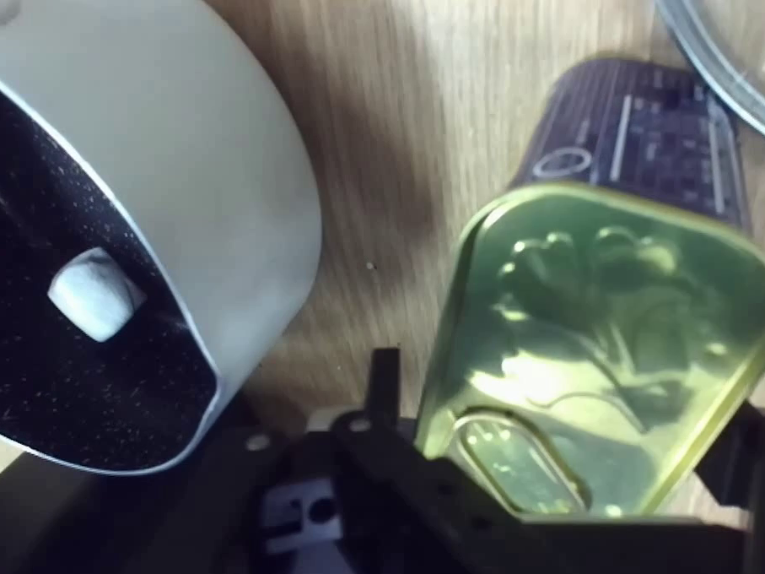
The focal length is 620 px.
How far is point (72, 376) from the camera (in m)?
0.26
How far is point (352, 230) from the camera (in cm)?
22.3
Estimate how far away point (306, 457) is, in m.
0.11
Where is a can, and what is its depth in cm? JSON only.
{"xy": [610, 339], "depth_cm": 12.3}
